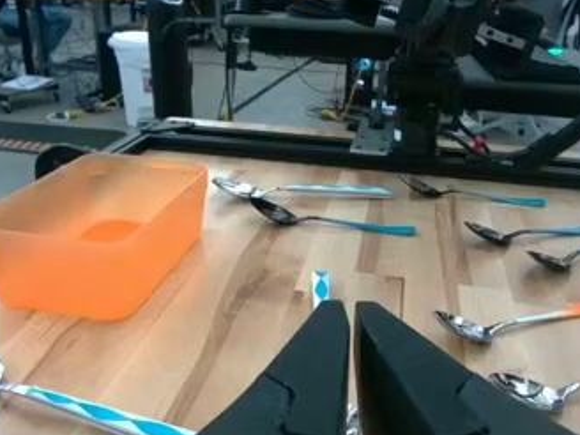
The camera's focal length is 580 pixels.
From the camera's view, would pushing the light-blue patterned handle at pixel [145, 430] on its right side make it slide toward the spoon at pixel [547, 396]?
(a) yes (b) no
(b)
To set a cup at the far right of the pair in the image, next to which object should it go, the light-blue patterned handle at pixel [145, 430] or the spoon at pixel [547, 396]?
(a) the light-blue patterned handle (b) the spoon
(b)
